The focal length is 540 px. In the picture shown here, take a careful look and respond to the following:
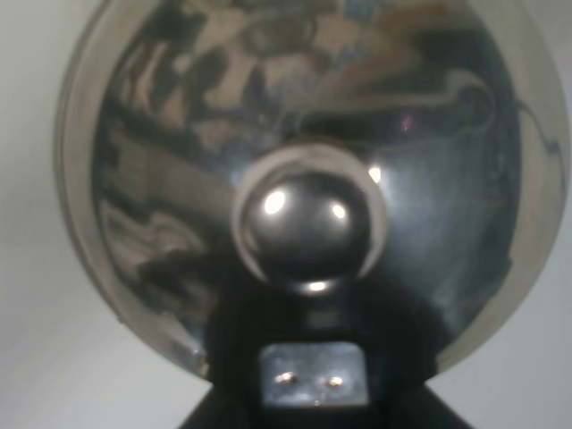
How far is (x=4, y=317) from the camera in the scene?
0.634ft

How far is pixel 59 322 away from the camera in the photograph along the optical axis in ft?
0.697

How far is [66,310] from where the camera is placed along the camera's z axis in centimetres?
21.1

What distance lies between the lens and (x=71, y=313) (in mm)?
214

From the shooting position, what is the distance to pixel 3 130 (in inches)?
6.07

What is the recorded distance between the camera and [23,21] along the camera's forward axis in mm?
151

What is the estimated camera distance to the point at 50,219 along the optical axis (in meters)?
0.182

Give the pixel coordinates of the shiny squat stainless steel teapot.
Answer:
[304,134]

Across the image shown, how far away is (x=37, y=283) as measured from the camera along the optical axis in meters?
0.193
